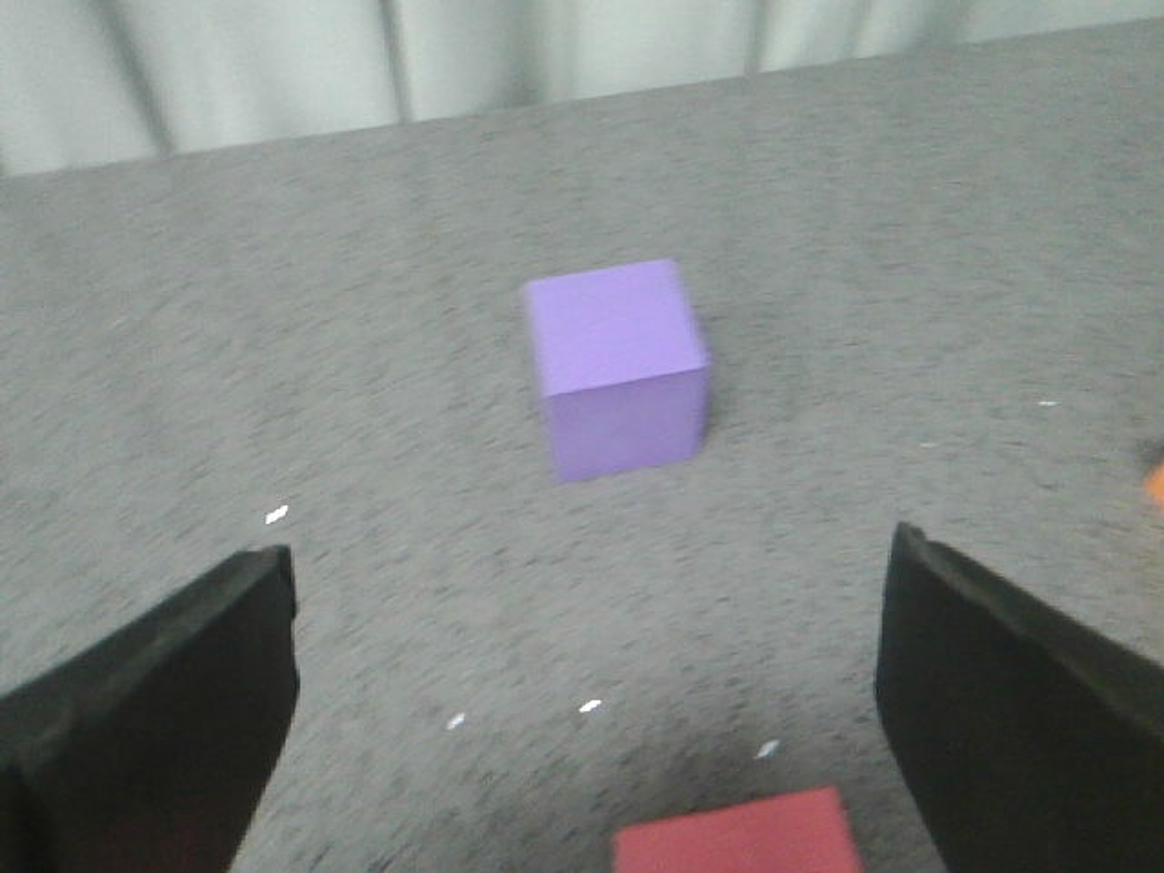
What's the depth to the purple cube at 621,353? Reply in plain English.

Measured from the camera, the purple cube at 621,353 is 33.7 cm away.

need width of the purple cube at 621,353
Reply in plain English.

To fit around the purple cube at 621,353, the fingers should spread 6.3 cm.

